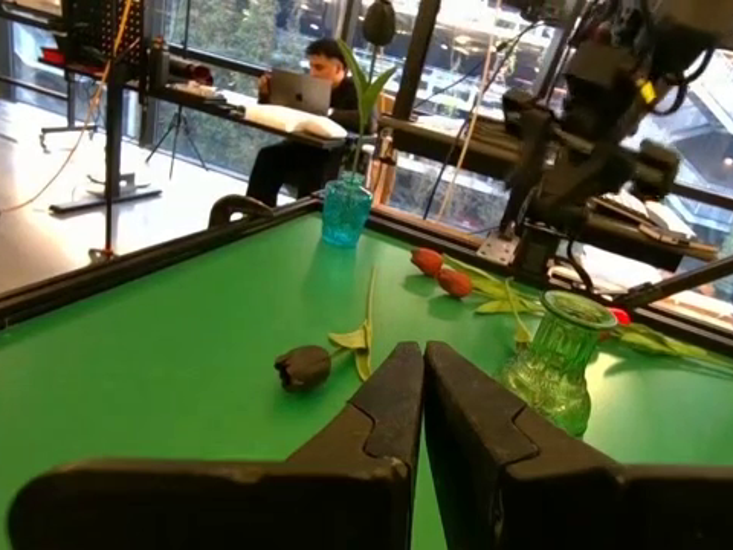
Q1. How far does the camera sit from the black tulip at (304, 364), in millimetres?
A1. Roughly 391 millimetres.

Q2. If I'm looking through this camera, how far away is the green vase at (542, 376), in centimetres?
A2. Approximately 34.2 centimetres.

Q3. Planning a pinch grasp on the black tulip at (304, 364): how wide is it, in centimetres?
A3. 4.3 centimetres wide.

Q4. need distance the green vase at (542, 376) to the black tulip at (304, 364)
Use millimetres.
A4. Best guess: 179 millimetres.

